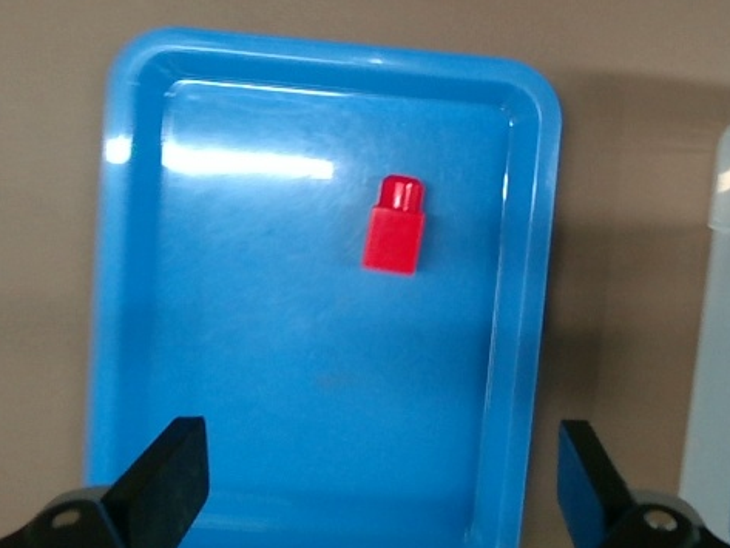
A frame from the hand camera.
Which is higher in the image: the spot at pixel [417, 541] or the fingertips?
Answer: In the image, the fingertips appear higher than the spot at pixel [417, 541].
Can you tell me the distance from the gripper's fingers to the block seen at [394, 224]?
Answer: I'd put it at 7.7 in.
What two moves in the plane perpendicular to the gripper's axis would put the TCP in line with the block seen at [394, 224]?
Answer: It's 0.2 in to the left and 1.9 in up.
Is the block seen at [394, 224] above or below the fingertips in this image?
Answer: In the image, the block seen at [394, 224] is above the fingertips.
